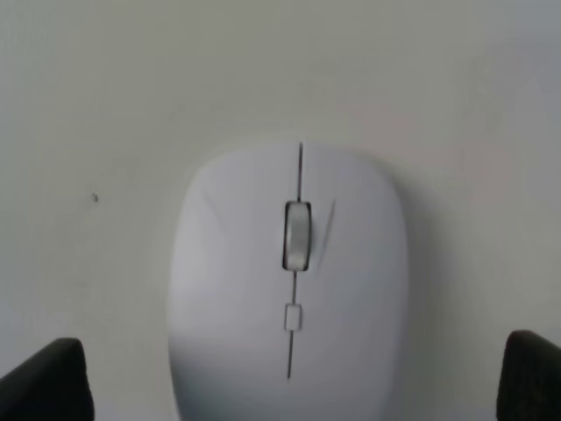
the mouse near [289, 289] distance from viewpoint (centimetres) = 13.3
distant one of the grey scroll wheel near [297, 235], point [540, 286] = point [540, 286]
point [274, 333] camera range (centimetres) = 13.3
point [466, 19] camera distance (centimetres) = 14.6
